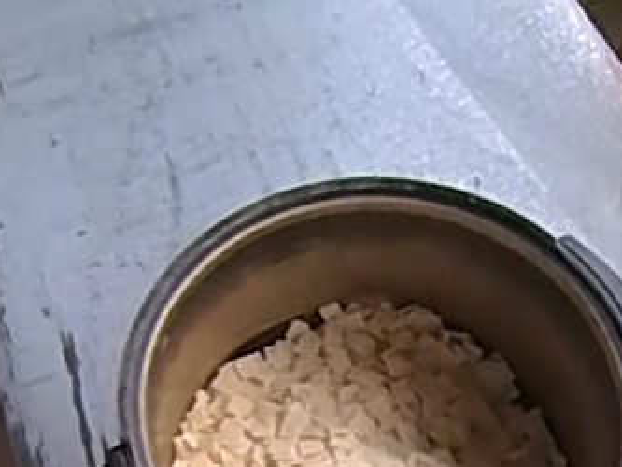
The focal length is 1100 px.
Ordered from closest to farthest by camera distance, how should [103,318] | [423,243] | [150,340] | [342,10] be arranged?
[150,340], [423,243], [103,318], [342,10]

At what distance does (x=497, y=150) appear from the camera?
674 mm

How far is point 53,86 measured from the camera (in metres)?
0.697

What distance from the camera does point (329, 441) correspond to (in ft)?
1.686

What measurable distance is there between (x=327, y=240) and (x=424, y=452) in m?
0.112

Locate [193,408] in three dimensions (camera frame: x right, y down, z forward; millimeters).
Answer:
(-58, 87, 540)

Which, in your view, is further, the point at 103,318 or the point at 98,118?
the point at 98,118

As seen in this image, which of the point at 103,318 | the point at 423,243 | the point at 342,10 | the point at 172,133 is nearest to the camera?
the point at 423,243

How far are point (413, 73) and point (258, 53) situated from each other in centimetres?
10.1

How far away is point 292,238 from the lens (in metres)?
0.512

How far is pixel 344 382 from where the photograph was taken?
0.551m

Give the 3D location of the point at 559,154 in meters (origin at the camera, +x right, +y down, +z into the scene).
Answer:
(0.148, -0.047, 0.671)

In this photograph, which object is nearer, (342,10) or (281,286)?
(281,286)

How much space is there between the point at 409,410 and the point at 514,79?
259mm

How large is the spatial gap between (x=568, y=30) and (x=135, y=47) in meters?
0.281

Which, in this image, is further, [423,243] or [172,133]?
[172,133]

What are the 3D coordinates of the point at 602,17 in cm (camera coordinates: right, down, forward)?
(55.0, -40.6, 215.7)

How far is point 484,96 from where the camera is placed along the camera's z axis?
70.1cm

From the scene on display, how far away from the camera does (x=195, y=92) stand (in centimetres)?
69.8

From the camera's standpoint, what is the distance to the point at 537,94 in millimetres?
700

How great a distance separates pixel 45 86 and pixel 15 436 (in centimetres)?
24.5

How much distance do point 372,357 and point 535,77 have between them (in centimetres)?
24.2

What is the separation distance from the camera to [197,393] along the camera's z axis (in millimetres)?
544
